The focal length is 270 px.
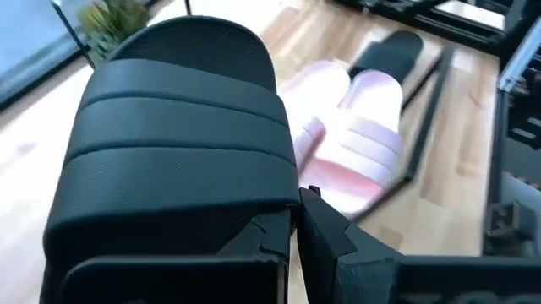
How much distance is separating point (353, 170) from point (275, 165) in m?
0.242

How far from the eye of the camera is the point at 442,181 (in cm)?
43.6

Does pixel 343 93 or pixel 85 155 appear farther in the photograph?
pixel 343 93

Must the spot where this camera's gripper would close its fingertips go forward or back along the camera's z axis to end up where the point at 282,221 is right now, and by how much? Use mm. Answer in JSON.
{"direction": "back", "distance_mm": 34}

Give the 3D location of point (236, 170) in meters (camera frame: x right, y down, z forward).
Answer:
(-0.012, 0.005, 0.092)

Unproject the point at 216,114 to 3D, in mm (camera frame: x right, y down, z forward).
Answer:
(-21, -15, 102)

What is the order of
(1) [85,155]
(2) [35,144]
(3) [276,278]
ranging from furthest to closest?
(2) [35,144], (1) [85,155], (3) [276,278]

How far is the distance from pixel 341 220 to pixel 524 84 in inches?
30.10

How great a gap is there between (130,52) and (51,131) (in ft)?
1.365

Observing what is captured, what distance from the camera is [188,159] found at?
8.8 cm

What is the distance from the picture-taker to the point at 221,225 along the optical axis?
8.6 cm

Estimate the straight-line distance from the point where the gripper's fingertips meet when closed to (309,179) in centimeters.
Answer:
22.5

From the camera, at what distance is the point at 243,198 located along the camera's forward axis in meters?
0.087

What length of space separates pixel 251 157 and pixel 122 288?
0.065 m

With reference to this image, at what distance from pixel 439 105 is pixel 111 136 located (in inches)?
22.92

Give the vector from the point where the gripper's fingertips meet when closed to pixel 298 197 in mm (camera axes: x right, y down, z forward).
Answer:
(-1, -4, -15)

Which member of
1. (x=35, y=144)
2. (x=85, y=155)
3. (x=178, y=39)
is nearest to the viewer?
(x=85, y=155)

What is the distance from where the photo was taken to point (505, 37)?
1.889 feet

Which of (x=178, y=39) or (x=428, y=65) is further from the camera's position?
(x=428, y=65)

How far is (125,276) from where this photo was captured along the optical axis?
0.035m

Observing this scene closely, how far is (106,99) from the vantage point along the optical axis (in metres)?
0.090

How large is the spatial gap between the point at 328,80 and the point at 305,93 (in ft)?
0.145

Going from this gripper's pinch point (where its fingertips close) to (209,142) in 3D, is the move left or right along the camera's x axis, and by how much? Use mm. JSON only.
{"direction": "left", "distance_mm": 32}

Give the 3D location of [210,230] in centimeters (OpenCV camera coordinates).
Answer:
(-1.9, 2.4, 8.5)

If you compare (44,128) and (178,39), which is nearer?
(178,39)

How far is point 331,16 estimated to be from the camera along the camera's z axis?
0.637 metres

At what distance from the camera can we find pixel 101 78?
0.314 ft
